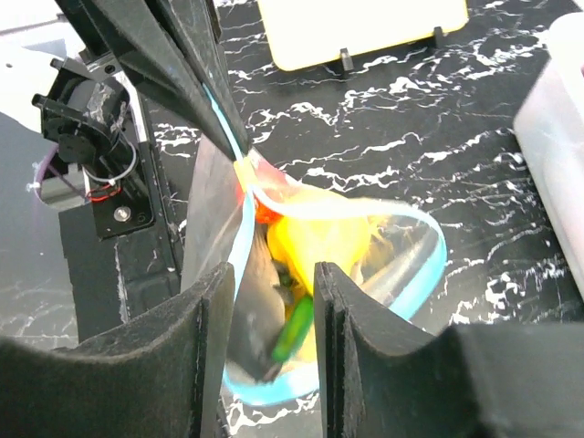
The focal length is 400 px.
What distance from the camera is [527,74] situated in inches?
22.63

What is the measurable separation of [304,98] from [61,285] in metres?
0.388

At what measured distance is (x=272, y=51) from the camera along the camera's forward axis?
0.542 m

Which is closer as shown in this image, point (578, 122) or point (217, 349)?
point (217, 349)

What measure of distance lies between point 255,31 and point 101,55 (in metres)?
0.449

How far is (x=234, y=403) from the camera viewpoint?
1.299 ft

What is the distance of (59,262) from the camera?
461mm

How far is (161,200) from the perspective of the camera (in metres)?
0.492

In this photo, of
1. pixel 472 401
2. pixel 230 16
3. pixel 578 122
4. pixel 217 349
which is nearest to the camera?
pixel 472 401

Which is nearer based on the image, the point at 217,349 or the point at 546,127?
the point at 217,349

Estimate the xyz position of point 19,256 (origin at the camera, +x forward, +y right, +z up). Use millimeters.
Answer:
(465, -322, -45)

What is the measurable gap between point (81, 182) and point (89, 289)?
0.145 m

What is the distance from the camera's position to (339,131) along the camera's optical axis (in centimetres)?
53.4

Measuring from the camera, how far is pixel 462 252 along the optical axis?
46.1 cm

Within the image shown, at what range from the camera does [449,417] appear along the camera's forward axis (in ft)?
0.128

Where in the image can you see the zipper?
[432, 265]

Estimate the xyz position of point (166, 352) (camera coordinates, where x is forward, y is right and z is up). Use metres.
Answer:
(0.069, -0.022, -0.023)

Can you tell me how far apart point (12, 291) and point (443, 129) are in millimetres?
569
